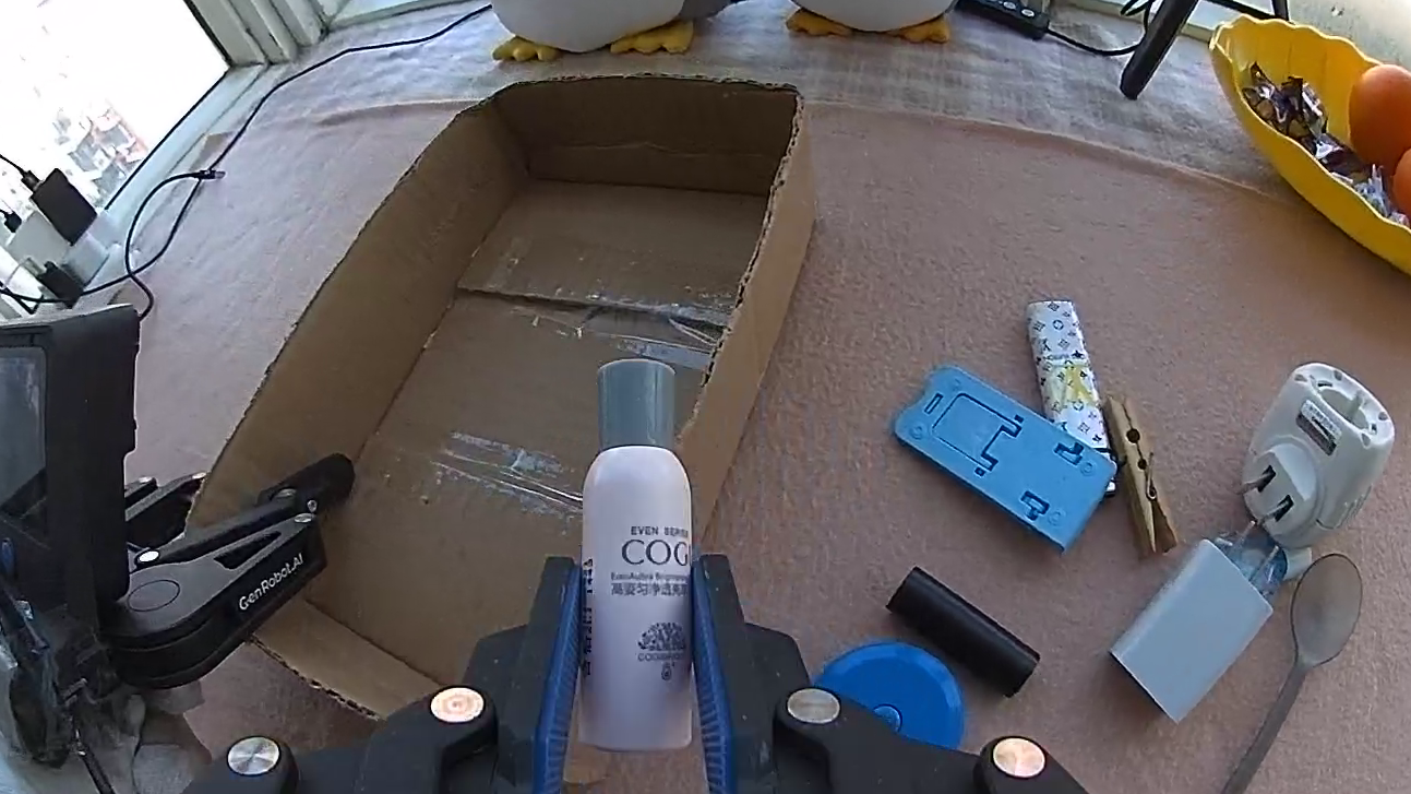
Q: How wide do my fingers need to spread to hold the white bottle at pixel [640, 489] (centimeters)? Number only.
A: 1.9
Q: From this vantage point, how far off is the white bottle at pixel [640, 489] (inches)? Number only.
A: 4.6
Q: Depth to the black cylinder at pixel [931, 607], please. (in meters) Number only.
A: 0.183
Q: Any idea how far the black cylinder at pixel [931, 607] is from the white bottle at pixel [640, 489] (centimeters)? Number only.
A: 11.9
